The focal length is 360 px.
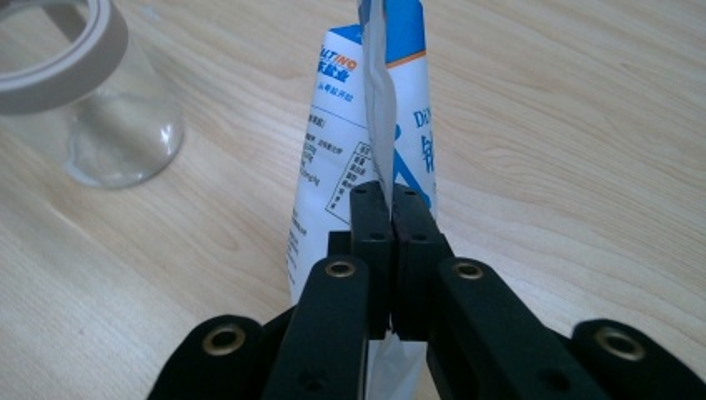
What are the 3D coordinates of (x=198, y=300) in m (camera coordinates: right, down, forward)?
(-0.086, 0.057, 0.202)

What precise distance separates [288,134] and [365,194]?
15.8cm

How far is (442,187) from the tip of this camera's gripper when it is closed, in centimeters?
13.6

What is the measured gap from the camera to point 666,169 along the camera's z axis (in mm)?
250

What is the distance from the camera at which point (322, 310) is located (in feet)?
0.200

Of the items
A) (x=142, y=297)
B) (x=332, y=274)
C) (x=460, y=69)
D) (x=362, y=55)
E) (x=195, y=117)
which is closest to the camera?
(x=332, y=274)

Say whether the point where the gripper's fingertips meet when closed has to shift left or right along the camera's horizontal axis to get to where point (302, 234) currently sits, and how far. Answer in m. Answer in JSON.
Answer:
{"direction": "left", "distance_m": 0.029}

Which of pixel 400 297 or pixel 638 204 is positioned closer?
pixel 400 297

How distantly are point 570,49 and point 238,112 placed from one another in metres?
0.270

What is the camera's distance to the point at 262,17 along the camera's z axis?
298 mm

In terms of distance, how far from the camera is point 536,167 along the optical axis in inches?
9.73

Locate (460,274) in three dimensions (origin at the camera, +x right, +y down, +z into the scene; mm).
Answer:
(22, 15, 72)

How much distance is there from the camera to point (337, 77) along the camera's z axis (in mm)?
125

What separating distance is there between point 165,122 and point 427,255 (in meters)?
0.211

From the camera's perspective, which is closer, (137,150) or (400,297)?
(400,297)

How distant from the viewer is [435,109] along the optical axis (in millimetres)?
265

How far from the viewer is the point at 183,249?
21.4cm

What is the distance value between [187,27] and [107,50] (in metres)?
0.147

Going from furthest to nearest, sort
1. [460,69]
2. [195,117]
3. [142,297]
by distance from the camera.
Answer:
[460,69], [195,117], [142,297]

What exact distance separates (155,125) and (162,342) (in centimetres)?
12.6

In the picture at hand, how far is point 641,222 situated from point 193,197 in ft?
0.945

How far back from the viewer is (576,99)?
27.3cm

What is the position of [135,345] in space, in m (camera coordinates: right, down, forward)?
(-0.115, 0.078, 0.191)

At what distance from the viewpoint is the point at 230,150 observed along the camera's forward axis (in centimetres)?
24.4

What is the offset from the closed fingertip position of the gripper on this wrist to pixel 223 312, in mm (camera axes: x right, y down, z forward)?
(-80, 56, 88)

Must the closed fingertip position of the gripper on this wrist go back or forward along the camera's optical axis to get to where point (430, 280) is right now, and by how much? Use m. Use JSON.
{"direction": "back", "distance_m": 0.035}

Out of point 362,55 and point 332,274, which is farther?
point 362,55
